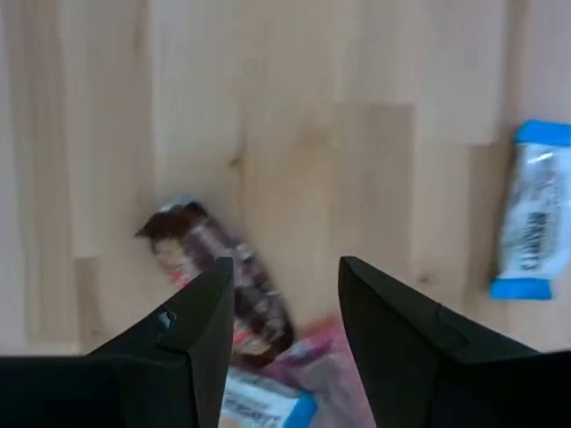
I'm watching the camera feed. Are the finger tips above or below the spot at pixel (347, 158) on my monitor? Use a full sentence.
The finger tips appear below the spot at pixel (347, 158) in the 2D image.
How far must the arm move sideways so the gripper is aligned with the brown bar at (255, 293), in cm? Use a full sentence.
Compared with the fingertips, the brown bar at (255, 293) sits off to the side by 1.3 centimetres left.
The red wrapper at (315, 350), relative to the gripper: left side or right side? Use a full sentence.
With respect to the fingers, the red wrapper at (315, 350) is located on the right.
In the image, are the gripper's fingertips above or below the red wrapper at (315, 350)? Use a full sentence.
In the image, the gripper's fingertips are above the red wrapper at (315, 350).
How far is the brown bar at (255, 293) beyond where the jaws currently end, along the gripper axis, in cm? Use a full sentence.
In the gripper's forward direction, the gap from the tips to the brown bar at (255, 293) measures 7.5 centimetres.
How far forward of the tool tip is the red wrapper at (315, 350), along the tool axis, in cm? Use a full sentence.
For the fingertips to be even with the red wrapper at (315, 350), the arm must advance 7.5 centimetres.
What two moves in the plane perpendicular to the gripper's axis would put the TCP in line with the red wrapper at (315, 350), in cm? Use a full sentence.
The sideways and vertical offset from the gripper's axis to the red wrapper at (315, 350) is 2.0 centimetres right and 8.9 centimetres down.
